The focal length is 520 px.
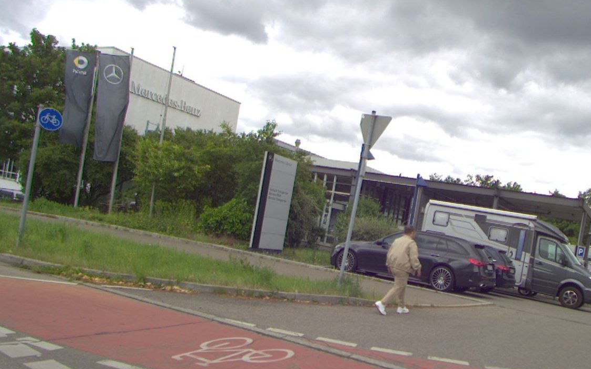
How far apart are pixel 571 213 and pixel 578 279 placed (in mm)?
10727

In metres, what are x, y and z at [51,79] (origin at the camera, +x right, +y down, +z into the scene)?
(-13.45, -5.58, 32.22)

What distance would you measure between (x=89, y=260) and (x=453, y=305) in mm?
7364

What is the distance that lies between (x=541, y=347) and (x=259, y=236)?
10.9 m

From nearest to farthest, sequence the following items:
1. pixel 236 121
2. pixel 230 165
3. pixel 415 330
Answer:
pixel 415 330
pixel 230 165
pixel 236 121

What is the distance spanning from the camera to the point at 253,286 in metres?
9.55

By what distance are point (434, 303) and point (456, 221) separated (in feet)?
27.4

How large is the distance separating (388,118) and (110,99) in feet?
55.6

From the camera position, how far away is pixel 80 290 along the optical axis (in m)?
8.65

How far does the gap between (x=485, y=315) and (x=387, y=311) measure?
2.39m

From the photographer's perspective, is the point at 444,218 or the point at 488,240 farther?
the point at 444,218

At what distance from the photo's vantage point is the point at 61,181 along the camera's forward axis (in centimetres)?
2854

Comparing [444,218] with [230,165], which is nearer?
[444,218]

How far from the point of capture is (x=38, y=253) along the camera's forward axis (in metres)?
10.8

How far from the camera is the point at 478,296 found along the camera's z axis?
13.8 meters

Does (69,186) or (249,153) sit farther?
(69,186)

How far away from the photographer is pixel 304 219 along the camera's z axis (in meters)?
20.3

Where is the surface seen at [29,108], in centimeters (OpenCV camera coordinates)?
(-1416, -382, 3108)

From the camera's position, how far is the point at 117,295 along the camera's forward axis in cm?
841

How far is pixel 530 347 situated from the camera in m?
7.30

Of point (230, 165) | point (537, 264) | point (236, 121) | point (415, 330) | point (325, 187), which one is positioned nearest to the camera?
point (415, 330)

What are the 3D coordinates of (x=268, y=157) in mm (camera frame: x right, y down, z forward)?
(-784, -819, 17003)

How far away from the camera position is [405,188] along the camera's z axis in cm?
2951
